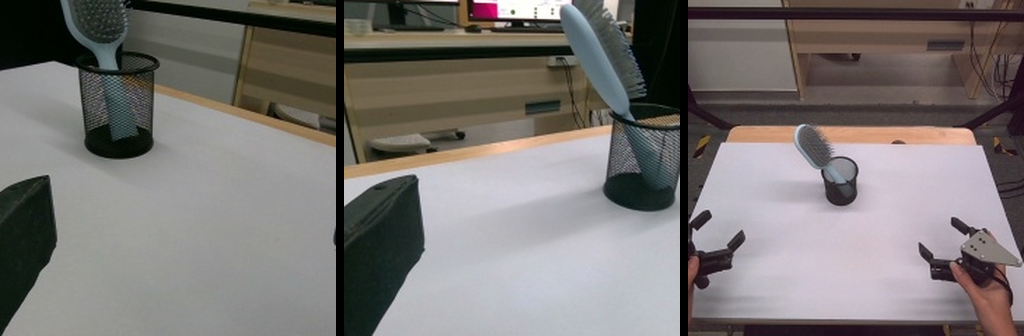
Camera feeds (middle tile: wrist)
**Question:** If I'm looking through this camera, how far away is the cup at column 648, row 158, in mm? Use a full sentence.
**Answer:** Relative to the camera, the cup at column 648, row 158 sits at a depth of 309mm.

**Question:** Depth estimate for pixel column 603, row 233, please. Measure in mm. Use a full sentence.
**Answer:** The camera depth at pixel column 603, row 233 is 302mm.

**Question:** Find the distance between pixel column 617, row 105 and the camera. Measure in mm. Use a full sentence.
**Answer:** Pixel column 617, row 105 appears at a camera distance of 299mm.

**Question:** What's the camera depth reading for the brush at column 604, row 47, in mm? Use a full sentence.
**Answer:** The brush at column 604, row 47 lies at roughly 277mm from the camera.

